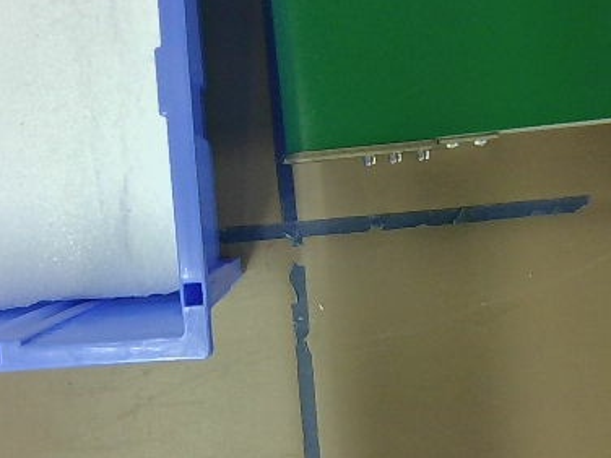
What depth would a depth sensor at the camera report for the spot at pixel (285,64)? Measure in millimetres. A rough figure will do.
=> 403
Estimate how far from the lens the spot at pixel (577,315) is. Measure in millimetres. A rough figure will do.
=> 471
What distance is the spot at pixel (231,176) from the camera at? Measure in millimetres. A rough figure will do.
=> 473
